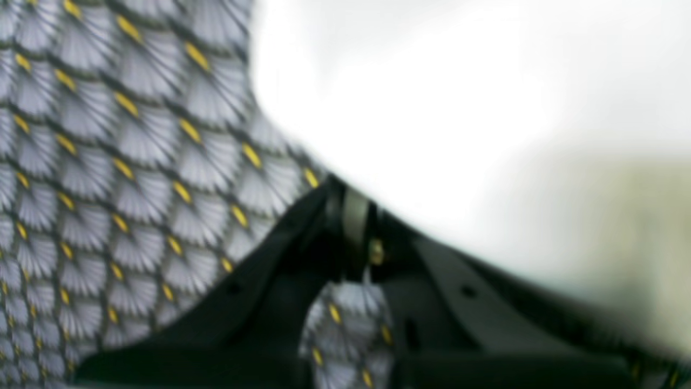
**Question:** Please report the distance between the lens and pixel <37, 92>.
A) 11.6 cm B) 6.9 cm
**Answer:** A

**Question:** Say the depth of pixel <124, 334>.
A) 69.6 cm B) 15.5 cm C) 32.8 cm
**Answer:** B

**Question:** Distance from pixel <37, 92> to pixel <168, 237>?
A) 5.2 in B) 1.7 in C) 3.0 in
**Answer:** C

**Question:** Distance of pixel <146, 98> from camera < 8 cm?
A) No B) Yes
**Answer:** A

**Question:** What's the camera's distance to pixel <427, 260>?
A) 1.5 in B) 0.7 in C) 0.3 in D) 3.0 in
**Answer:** D

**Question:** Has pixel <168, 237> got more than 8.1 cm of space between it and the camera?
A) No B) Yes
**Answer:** B

